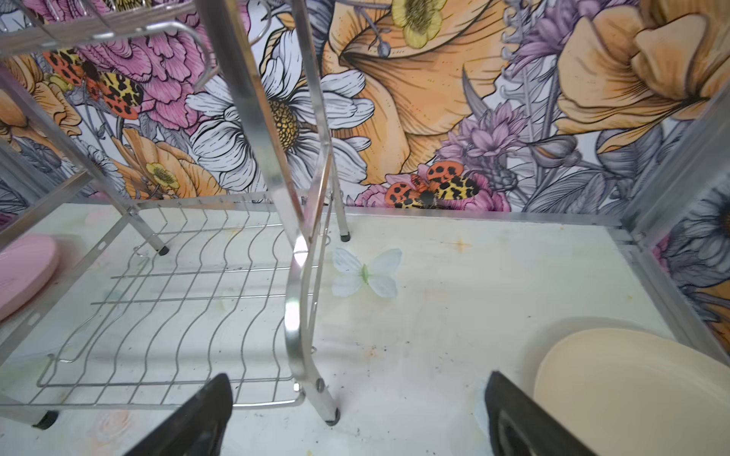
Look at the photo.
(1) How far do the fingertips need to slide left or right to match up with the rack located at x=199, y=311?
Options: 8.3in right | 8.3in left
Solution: 8.3in left
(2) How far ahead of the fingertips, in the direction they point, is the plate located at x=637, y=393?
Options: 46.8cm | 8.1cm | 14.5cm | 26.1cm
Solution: 8.1cm
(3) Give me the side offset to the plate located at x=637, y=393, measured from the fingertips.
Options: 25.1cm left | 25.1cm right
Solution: 25.1cm right
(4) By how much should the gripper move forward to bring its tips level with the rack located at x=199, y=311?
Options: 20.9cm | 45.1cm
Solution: 20.9cm
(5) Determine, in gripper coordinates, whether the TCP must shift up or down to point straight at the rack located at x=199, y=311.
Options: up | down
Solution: down
